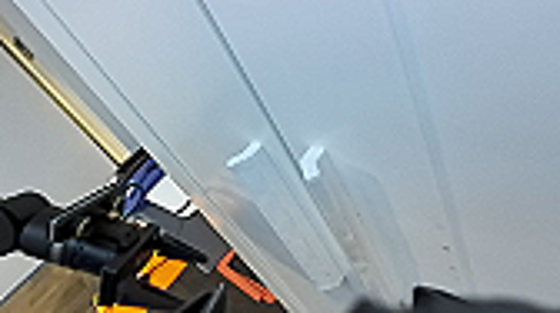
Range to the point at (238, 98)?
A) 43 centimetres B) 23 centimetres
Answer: B
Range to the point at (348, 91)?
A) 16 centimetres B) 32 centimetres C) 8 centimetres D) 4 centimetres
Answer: A
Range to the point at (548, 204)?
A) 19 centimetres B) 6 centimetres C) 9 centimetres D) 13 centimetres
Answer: D
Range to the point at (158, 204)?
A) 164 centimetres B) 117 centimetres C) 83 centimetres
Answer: B
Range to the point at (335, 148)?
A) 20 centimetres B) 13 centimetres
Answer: A
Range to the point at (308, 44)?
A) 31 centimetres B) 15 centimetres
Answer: B
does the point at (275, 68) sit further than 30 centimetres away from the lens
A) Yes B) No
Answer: B
